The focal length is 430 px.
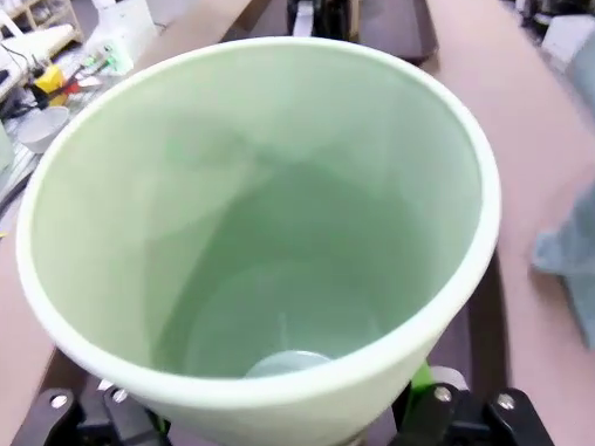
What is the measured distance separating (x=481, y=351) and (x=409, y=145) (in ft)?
0.634

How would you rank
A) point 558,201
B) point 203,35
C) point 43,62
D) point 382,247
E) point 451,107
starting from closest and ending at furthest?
point 451,107 < point 382,247 < point 558,201 < point 203,35 < point 43,62

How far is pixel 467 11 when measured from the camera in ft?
2.015

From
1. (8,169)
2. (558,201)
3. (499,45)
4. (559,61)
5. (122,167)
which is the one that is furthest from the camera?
(559,61)

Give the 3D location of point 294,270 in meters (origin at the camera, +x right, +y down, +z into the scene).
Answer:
(-0.001, 0.018, 0.158)

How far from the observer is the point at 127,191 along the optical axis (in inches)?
4.30

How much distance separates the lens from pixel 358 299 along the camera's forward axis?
0.153 m

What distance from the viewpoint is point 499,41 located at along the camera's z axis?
53.4 cm

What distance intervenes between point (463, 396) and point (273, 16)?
0.662 metres

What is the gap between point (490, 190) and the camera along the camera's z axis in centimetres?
6.8

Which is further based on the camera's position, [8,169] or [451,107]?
[8,169]

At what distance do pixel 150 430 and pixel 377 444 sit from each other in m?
0.176

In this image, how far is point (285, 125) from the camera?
0.123 metres

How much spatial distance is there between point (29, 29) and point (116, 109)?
3.423 meters

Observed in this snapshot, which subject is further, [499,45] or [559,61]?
[559,61]

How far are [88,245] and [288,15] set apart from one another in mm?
174

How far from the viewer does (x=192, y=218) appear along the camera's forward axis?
13.2 cm

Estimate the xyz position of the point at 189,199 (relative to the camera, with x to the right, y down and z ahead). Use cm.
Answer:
(-3.3, -0.7, 12.8)

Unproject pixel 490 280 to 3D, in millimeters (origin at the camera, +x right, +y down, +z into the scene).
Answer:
(129, 39, 263)

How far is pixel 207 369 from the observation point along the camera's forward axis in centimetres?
15.1

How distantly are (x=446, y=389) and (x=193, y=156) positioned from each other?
0.317 feet

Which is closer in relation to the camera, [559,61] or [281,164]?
[281,164]

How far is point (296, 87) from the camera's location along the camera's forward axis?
11.5 cm
